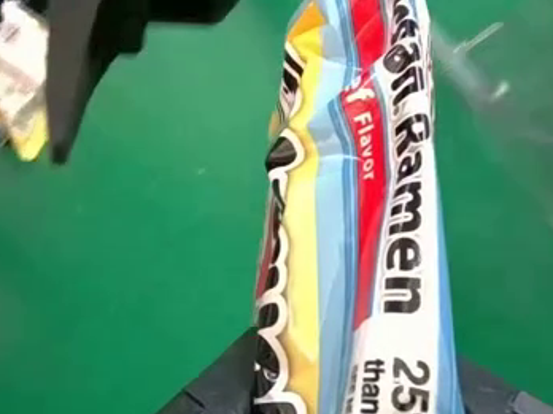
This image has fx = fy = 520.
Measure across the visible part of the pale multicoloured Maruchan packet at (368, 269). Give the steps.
Real size ≈ 2.7 cm
Endpoints: (262, 269), (445, 269)
Size in pixels = 445 − 262 = 183 px
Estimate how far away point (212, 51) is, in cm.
41.7
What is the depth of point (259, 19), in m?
0.401
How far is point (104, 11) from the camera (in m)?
0.161
